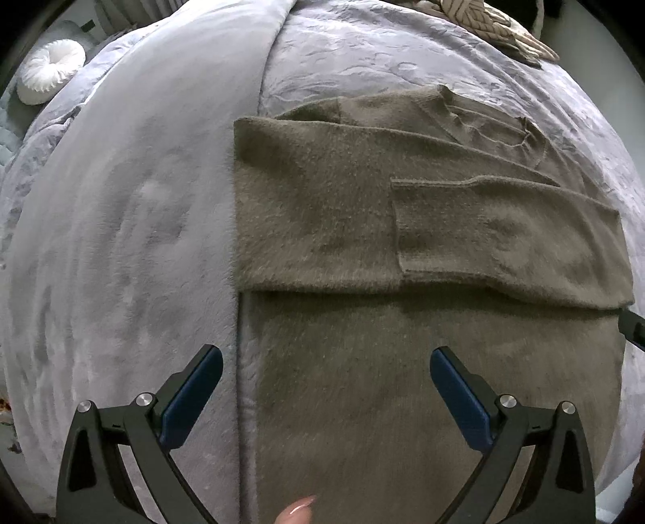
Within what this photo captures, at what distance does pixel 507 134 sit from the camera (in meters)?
0.193

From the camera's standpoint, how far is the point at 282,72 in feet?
0.776

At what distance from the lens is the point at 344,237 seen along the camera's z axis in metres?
0.161

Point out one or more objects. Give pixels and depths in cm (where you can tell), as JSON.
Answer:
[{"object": "fuzzy olive-brown sweater", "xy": [403, 250], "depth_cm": 15.9}, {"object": "beige knitted cushion", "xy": [496, 28]}, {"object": "smooth grey blanket", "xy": [132, 226], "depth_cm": 18.0}, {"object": "round white pleated cushion", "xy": [49, 77]}]

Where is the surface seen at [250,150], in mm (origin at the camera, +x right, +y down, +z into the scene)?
(-59, -96, 169)

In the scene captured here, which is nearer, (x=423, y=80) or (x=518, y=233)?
(x=518, y=233)

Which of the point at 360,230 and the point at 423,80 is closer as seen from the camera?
the point at 360,230

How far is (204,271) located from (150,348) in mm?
78

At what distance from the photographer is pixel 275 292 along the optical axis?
6.26 inches

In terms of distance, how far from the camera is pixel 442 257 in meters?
0.157

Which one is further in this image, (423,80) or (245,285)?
(423,80)

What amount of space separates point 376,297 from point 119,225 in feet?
0.818

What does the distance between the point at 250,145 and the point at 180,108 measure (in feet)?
0.532

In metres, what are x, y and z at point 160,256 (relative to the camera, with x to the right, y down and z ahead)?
(-0.140, -0.014, 0.175)

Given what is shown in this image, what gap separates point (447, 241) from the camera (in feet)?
0.529

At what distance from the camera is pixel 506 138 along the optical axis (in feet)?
0.633

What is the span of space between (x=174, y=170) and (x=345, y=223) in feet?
0.573

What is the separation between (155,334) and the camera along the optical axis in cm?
15.7
